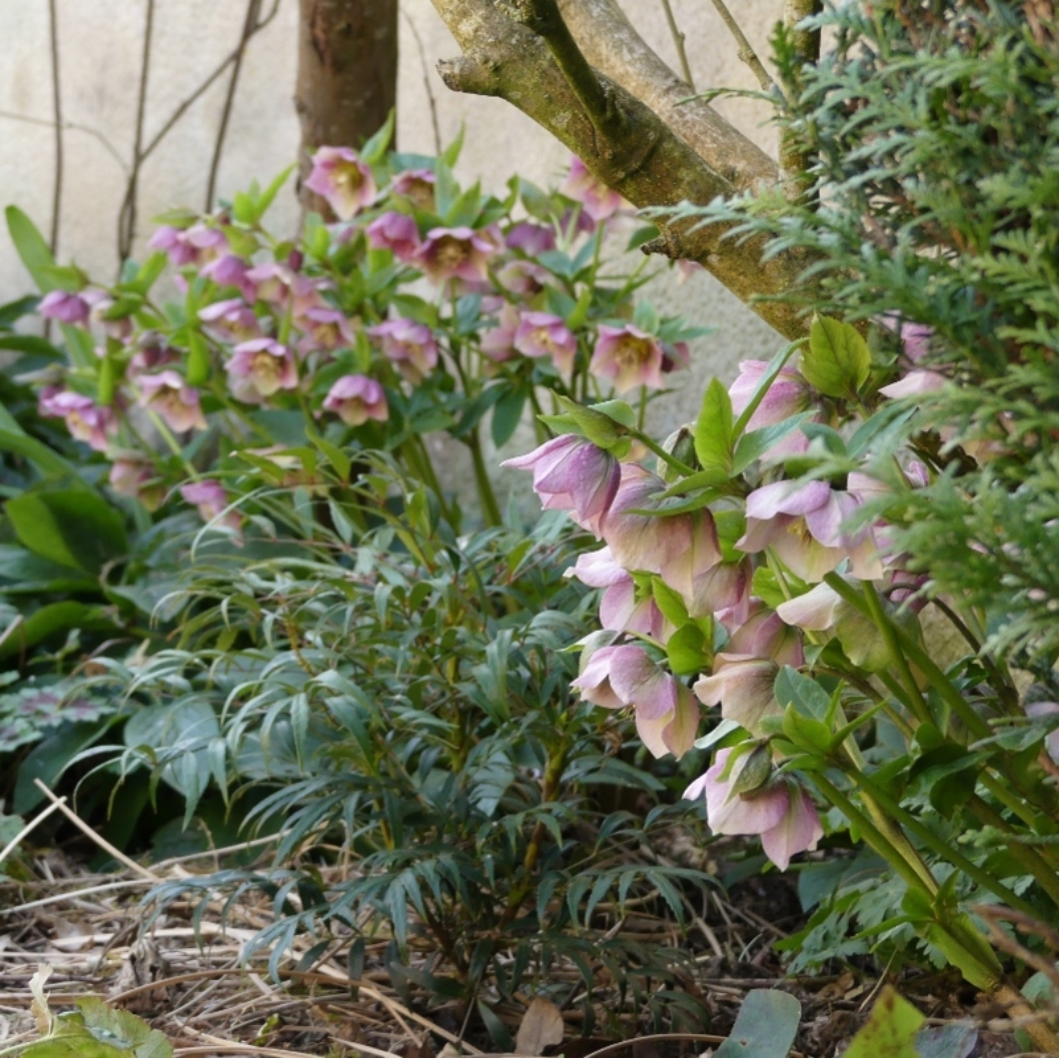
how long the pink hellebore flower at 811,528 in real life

close to 5.9 cm

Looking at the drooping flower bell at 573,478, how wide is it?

That'd be about 4.3 cm.

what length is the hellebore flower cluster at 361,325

About 53.3 cm.

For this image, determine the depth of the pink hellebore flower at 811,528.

Maybe 82.6 cm.

